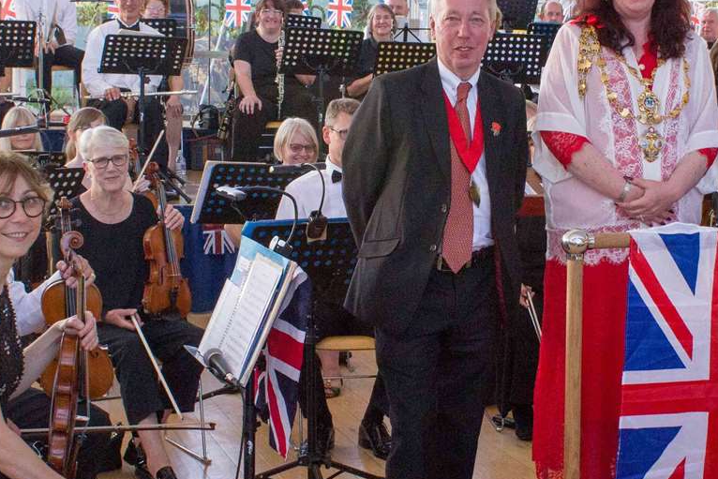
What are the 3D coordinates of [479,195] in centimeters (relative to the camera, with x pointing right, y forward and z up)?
(31, 344, 11)

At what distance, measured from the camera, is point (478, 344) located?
3.46 m

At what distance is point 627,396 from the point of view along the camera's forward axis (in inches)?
127

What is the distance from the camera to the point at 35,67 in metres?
9.99

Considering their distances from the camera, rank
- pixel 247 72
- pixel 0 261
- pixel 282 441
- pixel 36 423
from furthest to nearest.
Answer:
pixel 247 72 > pixel 282 441 > pixel 36 423 > pixel 0 261

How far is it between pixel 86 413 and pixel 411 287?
1.23 metres

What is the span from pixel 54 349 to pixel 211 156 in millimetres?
8271

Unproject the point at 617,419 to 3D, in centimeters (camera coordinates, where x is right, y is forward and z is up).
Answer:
(66, 345, -46)

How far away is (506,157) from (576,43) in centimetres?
34

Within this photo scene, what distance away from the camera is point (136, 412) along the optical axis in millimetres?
4747

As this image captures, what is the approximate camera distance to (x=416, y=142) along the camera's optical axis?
338 centimetres

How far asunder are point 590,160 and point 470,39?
16.9 inches

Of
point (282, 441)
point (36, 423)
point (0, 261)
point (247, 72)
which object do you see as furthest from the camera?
point (247, 72)

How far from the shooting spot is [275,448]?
17.2 feet

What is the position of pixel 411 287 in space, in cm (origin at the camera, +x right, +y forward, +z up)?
(13, 334, -12)

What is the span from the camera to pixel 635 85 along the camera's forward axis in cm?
344

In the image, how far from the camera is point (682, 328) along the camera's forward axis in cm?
324

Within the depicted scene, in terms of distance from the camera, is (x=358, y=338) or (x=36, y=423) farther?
(x=358, y=338)

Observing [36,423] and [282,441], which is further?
[282,441]

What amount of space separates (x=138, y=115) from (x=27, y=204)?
7.11m

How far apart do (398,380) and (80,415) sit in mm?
1093

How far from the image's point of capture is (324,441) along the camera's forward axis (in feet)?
16.9

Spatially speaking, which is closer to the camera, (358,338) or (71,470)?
(71,470)
